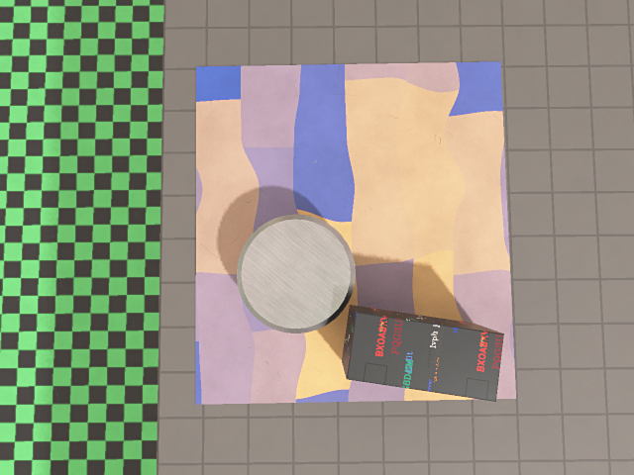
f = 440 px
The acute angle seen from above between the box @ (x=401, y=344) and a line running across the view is 8 deg.
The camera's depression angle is 86 deg.
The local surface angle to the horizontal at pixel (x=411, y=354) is 0 deg.
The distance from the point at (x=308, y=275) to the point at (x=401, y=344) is 3.1 in.
